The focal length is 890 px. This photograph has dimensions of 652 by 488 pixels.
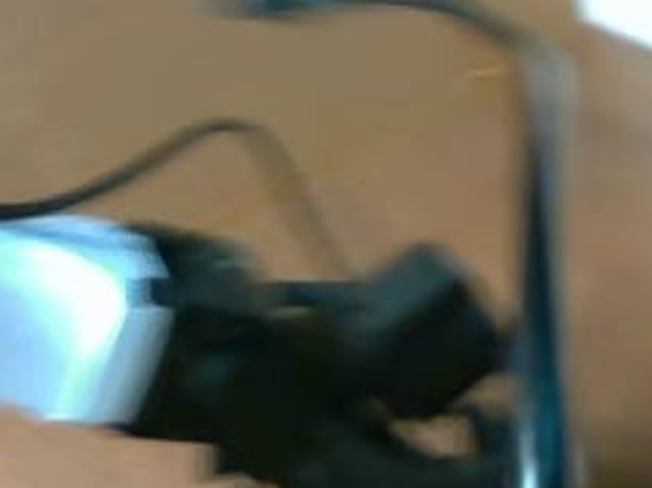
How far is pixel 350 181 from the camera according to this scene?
0.946 metres

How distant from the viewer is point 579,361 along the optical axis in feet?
2.010

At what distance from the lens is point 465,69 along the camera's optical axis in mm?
984

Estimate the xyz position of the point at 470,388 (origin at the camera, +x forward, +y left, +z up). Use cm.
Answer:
(37.1, -6.2, -6.1)

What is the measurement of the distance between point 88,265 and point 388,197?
2.011ft

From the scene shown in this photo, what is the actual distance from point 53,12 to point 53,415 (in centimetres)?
61.2

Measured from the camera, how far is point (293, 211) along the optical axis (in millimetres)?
946

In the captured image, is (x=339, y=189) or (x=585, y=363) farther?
(x=339, y=189)

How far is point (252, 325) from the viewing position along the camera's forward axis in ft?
1.026

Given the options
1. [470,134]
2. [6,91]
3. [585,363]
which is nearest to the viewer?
[585,363]

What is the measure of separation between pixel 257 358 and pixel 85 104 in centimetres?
61.9

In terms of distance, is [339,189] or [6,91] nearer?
[6,91]

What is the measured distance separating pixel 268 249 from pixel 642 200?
1.215 ft

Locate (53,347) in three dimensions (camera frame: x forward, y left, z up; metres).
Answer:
(0.294, 0.080, -0.032)

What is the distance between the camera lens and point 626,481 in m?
0.518

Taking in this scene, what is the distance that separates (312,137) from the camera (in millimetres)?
962

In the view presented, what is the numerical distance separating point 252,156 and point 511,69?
0.994 ft

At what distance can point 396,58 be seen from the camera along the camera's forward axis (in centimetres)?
95.4

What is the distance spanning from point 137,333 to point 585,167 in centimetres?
59.1

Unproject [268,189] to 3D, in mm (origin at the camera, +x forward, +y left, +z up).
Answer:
(972, 53, 56)

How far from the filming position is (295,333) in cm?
32.6

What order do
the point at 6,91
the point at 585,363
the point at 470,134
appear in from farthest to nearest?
the point at 470,134, the point at 6,91, the point at 585,363
